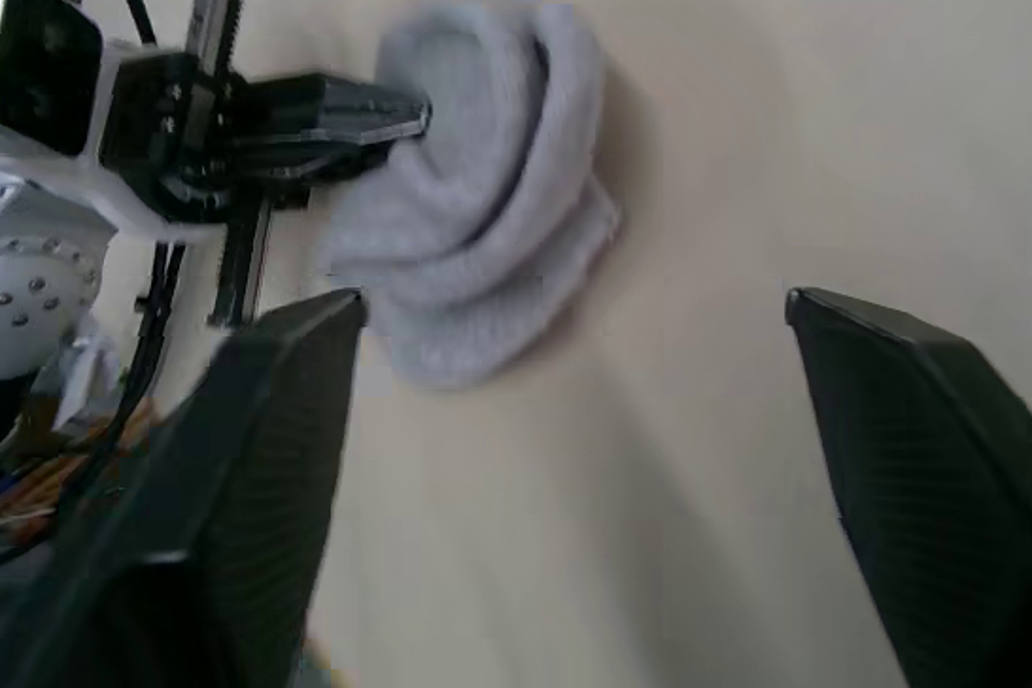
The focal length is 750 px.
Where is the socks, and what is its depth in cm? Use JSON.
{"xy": [488, 189], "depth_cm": 16.7}
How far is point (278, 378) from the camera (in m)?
0.069
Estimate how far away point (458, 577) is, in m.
0.181
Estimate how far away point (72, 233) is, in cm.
30.2
